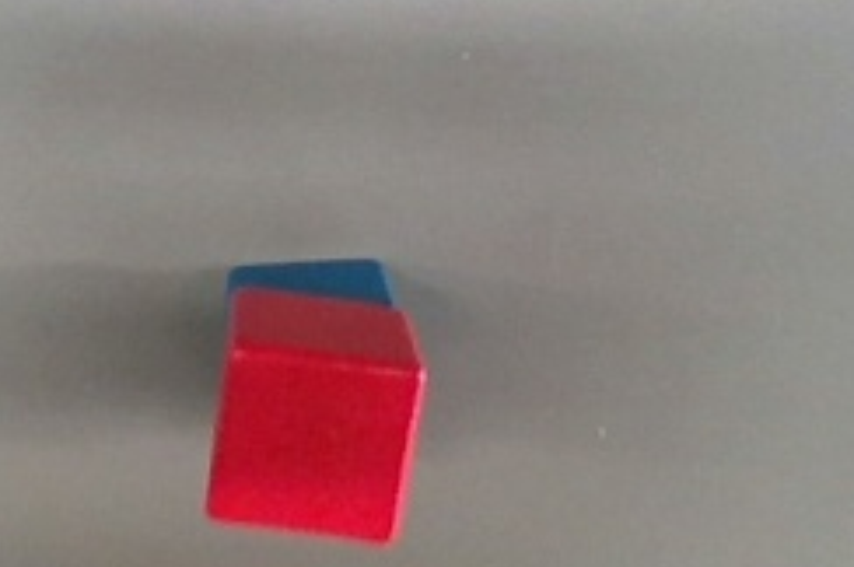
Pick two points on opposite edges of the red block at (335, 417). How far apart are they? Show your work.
Real span ≈ 4.8 cm
Endpoints: (222, 402), (413, 428)
Span in the image = √((413 - 222)² + (428 - 402)²) = 193 px
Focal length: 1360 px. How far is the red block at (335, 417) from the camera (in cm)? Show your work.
Depth = focal length · real span / span in the image = 1360 · 4.8 / 193 = 33.8 cm
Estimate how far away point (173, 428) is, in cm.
44.6
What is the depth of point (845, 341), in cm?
43.9
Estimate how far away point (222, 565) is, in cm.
45.8
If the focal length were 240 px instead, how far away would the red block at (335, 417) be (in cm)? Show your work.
Depth = focal length · real span / span in the image = 240 · 4.8 / 193 = 6.0 cm
